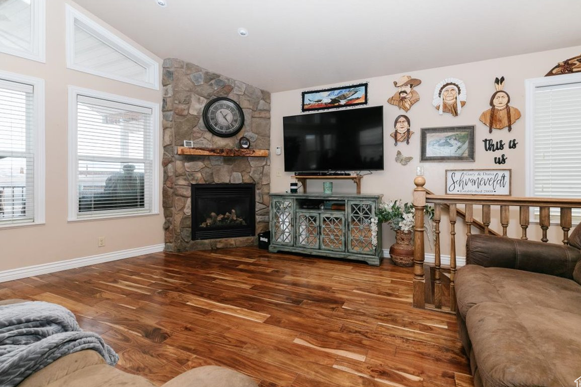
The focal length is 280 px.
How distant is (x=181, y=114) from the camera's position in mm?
3981

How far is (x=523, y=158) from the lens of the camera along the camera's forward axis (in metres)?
3.17

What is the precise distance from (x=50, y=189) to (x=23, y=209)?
316 mm

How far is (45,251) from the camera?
3145 mm

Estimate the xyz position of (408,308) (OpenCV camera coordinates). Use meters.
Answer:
(0.93, 0.91, 2.21)

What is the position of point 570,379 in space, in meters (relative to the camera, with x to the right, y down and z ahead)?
(0.77, 0.51, 0.76)

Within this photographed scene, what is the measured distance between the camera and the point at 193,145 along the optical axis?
13.4 ft

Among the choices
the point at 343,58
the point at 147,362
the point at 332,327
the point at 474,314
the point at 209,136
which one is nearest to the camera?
the point at 474,314

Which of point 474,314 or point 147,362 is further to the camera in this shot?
point 147,362

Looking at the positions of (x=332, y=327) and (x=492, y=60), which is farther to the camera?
(x=492, y=60)

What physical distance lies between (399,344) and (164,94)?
4109 mm

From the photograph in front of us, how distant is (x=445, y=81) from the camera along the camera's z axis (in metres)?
3.49

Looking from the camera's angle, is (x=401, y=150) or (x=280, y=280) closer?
(x=280, y=280)

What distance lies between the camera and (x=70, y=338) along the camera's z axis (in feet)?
2.31

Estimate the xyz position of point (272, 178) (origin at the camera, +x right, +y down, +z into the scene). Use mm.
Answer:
(-300, -245, 4670)

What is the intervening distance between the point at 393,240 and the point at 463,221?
877 mm

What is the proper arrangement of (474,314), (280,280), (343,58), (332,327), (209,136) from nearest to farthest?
1. (474,314)
2. (332,327)
3. (280,280)
4. (343,58)
5. (209,136)

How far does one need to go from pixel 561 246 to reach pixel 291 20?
10.1ft

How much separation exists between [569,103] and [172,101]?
15.7 feet

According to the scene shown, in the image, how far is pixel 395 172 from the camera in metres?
3.78

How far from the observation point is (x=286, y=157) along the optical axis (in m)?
4.31

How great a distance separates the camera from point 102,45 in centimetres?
360

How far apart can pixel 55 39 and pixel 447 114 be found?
4.63 metres
